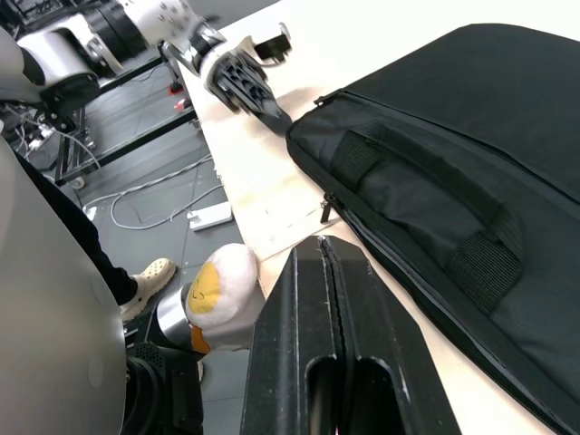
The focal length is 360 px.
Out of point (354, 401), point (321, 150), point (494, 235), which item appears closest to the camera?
point (354, 401)

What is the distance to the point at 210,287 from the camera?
334 mm

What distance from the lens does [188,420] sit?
1.190 feet

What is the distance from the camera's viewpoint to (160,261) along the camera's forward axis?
48.04 inches

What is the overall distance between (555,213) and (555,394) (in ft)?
0.368

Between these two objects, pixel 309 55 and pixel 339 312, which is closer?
pixel 339 312

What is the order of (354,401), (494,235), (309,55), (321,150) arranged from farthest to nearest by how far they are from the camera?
(309,55) > (321,150) > (494,235) > (354,401)

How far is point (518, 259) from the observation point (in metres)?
0.214

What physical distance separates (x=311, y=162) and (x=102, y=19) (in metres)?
0.267

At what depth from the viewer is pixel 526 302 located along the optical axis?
0.201 m

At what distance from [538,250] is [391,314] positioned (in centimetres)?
20.0

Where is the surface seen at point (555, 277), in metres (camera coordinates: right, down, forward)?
(0.155, 0.034, 0.203)

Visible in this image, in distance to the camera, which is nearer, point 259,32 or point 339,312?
point 339,312

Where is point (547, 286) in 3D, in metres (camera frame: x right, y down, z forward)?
(0.149, 0.039, 0.202)

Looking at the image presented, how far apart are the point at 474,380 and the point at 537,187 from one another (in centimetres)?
13.6

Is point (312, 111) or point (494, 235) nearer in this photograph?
point (494, 235)

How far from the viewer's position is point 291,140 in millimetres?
378

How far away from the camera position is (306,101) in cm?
41.1

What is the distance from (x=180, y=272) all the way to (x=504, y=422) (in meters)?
1.137

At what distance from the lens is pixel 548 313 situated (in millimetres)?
194

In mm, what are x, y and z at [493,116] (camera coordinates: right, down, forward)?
(172, -86, 294)

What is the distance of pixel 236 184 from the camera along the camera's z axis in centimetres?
40.3

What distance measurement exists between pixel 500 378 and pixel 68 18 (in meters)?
0.492
